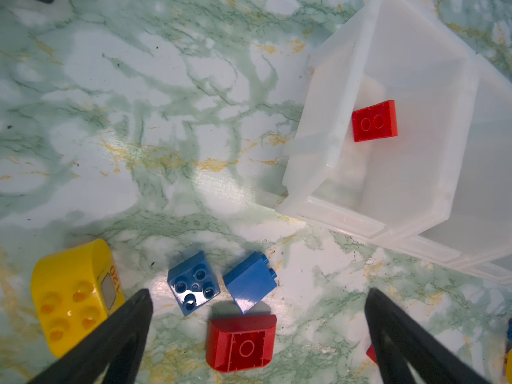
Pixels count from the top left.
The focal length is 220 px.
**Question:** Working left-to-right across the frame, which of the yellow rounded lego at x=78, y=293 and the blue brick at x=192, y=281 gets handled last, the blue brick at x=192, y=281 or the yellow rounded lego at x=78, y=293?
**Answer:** the blue brick

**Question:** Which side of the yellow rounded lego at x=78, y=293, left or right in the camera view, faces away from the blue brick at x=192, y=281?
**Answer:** left

